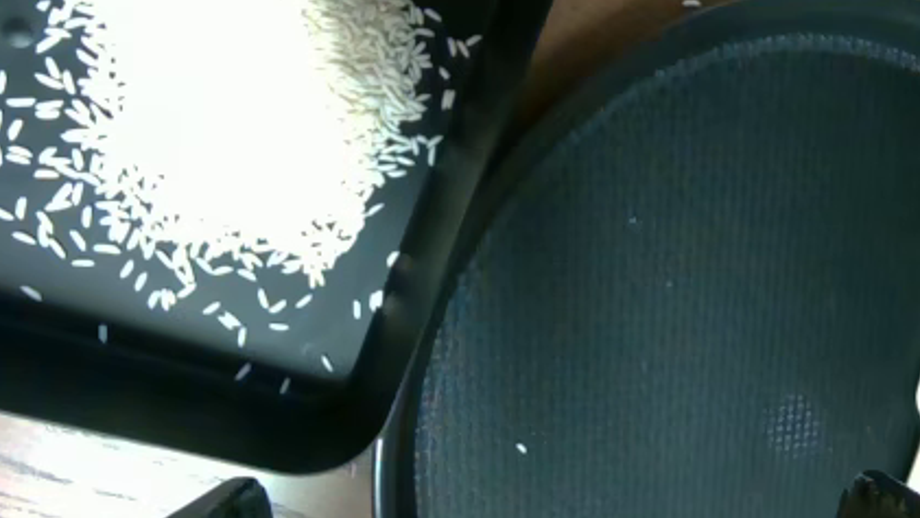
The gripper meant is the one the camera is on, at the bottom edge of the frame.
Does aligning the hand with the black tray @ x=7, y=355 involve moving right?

No

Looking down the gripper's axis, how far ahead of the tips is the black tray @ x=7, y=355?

About 10.4 cm

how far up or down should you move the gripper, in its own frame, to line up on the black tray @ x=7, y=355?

Down by 4.5 cm

